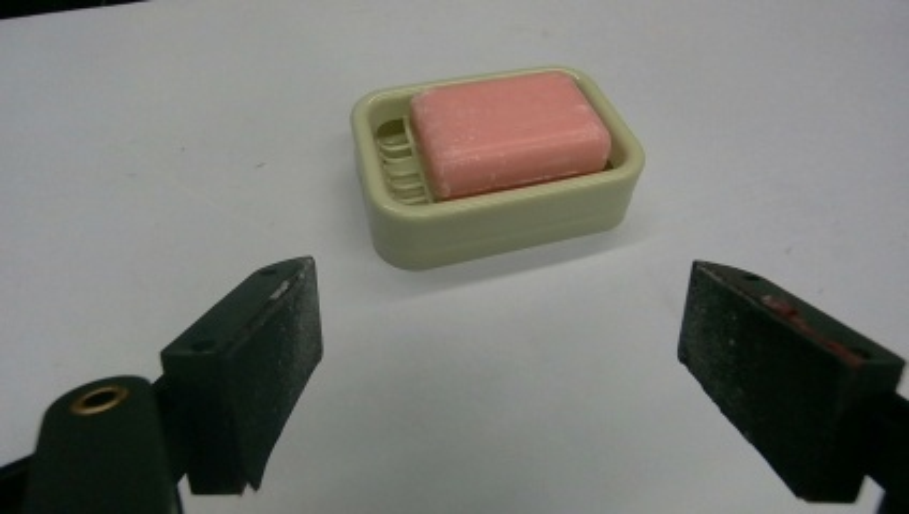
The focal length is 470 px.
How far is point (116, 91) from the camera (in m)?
0.266
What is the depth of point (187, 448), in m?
0.066
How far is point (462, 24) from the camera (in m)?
0.318
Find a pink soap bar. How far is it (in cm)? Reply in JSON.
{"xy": [511, 133], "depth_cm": 18.8}
